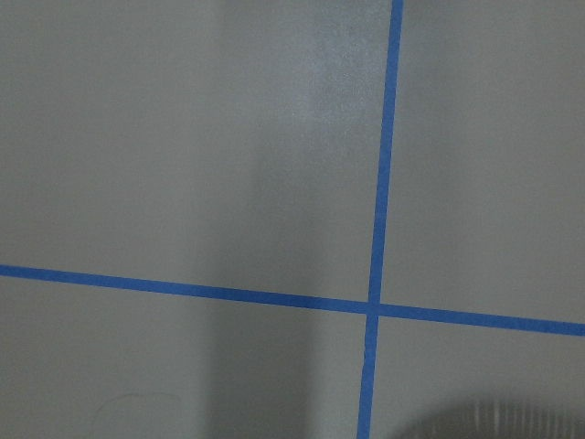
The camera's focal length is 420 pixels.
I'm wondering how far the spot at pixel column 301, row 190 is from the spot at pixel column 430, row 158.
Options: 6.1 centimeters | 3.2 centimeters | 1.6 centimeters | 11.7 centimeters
11.7 centimeters
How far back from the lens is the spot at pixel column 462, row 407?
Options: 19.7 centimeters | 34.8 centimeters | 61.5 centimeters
34.8 centimeters
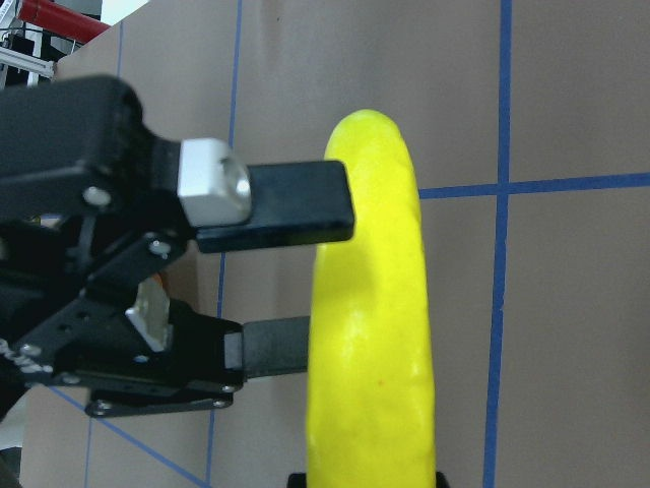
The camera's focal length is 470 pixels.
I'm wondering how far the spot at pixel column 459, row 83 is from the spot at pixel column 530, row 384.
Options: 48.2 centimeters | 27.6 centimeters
27.6 centimeters
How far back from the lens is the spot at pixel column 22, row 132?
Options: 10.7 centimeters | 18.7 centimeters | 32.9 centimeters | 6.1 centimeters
10.7 centimeters
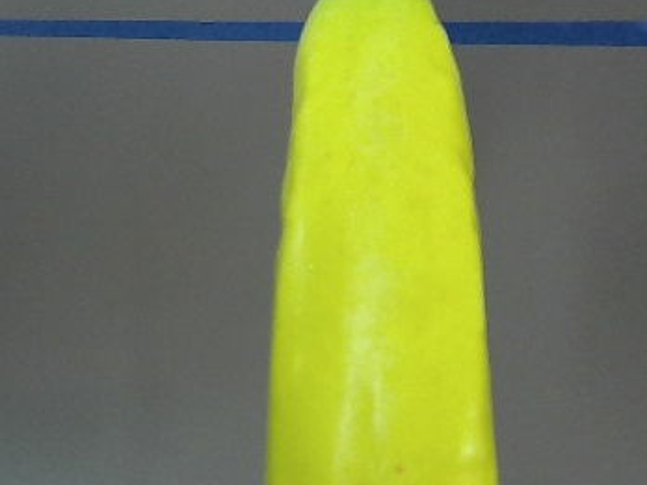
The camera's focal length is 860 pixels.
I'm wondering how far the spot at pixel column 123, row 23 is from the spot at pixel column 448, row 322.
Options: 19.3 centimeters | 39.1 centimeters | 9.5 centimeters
39.1 centimeters
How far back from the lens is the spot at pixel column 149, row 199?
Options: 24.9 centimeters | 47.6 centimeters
47.6 centimeters
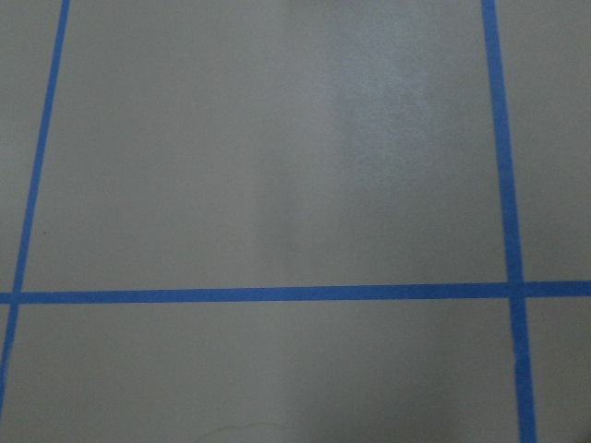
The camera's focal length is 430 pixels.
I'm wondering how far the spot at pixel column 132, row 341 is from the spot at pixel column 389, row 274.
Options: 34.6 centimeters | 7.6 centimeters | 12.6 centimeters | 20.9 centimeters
20.9 centimeters
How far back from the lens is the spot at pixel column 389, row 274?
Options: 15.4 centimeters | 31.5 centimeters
31.5 centimeters
